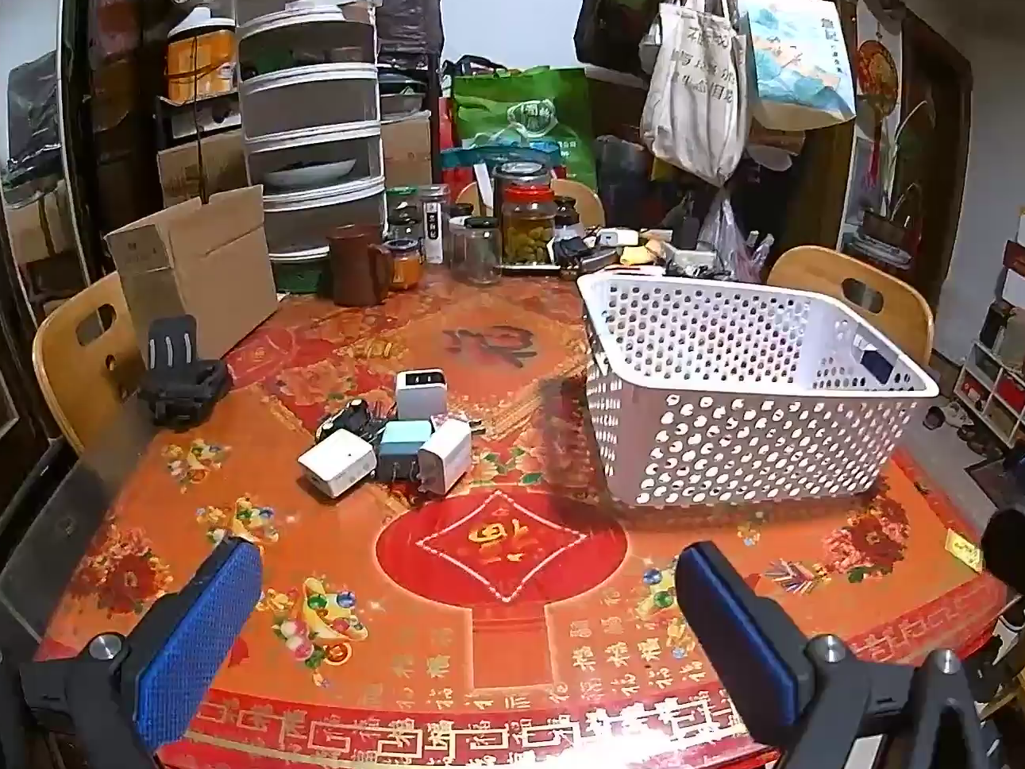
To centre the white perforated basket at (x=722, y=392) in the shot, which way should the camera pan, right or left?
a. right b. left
a
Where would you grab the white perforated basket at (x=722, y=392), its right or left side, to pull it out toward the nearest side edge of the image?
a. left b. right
b
